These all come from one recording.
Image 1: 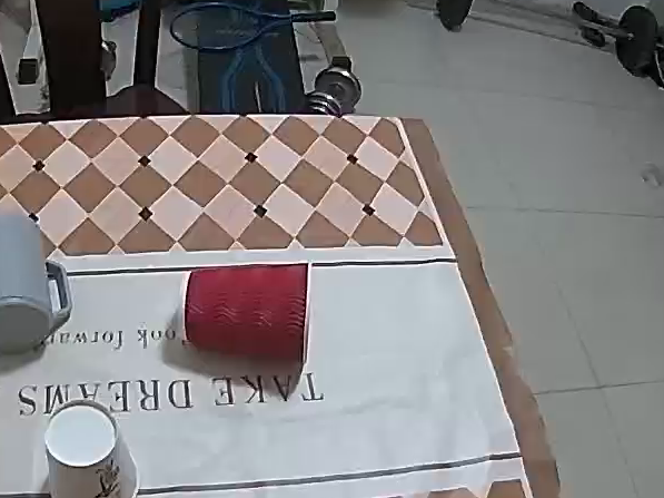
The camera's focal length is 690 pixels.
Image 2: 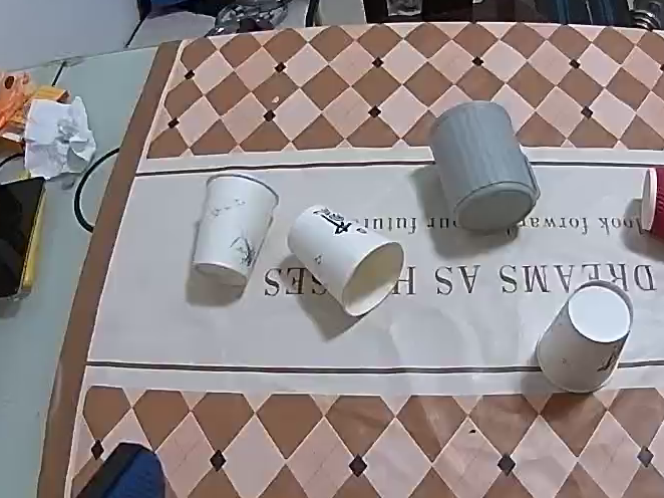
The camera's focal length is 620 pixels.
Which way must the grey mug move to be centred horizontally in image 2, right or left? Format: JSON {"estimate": "left"}
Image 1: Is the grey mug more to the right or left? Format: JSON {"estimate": "left"}
